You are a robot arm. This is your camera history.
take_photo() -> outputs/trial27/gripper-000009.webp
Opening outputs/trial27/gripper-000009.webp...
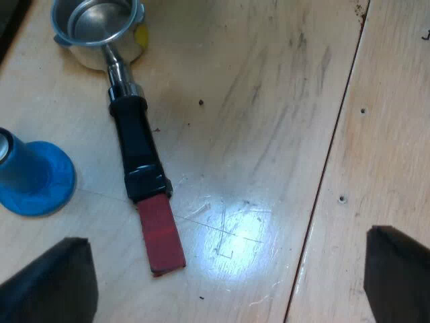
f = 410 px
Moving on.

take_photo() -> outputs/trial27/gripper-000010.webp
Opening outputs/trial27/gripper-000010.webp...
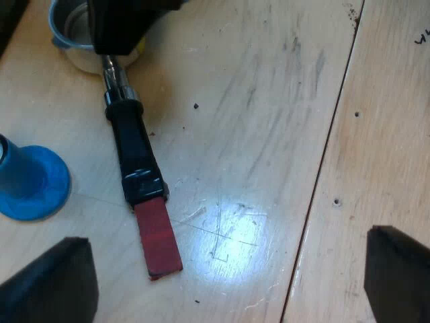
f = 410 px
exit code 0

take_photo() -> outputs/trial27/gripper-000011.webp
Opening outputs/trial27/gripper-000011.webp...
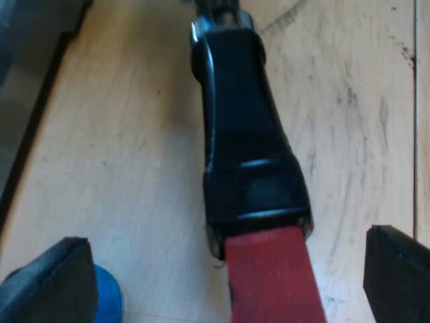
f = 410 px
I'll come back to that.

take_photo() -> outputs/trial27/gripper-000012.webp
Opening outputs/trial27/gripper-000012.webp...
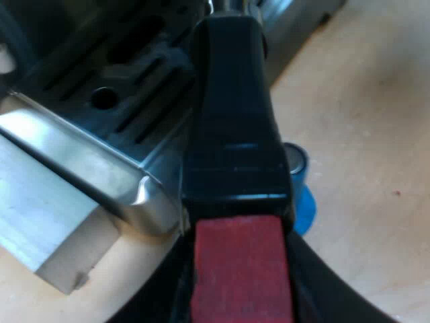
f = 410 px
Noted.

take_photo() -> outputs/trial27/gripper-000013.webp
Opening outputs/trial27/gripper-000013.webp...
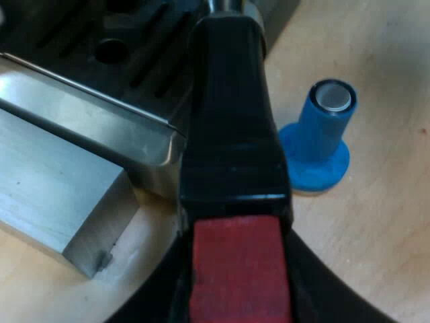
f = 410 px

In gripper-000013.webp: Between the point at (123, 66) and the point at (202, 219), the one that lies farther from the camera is the point at (123, 66).
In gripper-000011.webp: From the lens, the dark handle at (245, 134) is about 11 centimetres away.
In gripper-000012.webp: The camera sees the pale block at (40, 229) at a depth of 23 centimetres.
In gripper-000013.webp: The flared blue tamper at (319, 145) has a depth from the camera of 22 centimetres.
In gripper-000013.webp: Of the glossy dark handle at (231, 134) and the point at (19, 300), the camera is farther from the point at (19, 300).
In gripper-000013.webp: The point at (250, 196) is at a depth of 9 centimetres.
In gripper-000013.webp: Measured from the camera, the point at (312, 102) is 21 centimetres away.
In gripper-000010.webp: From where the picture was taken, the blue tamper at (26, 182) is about 24 centimetres away.
